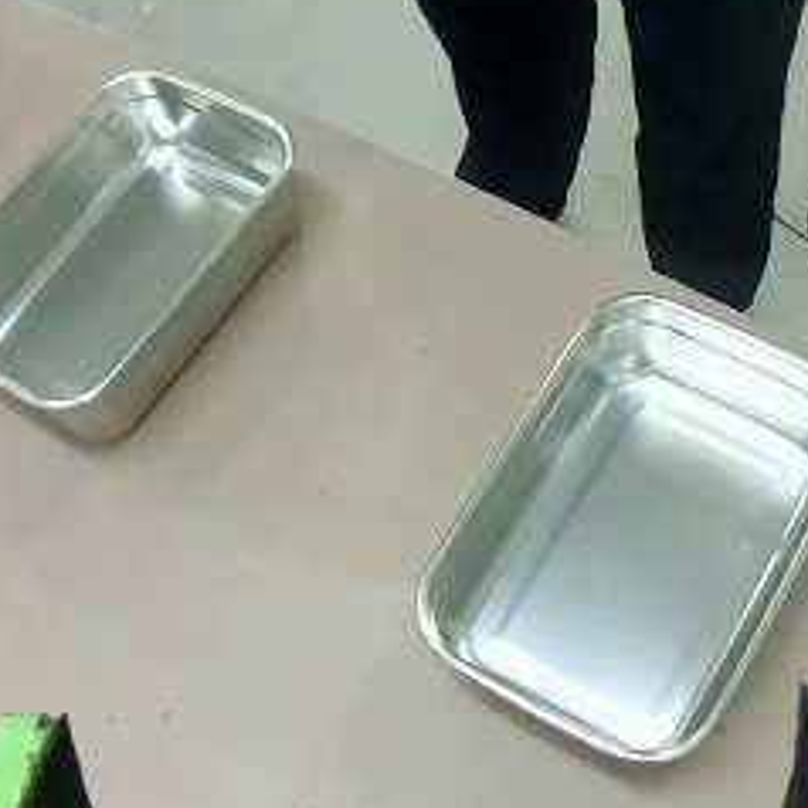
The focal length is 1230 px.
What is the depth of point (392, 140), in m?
1.81
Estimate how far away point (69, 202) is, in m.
0.63
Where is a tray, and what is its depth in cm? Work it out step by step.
Location: (609, 585)
Endpoints: (502, 452), (783, 597)
Size in pixels = √((783 − 502)² + (597 − 452)²) = 316 px
Physical size ≈ 13.3 cm
Distance from the camera = focal length × physical size ÷ size in pixels = 1230 × 13.3 ÷ 316 = 51.8 cm
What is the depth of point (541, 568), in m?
0.53
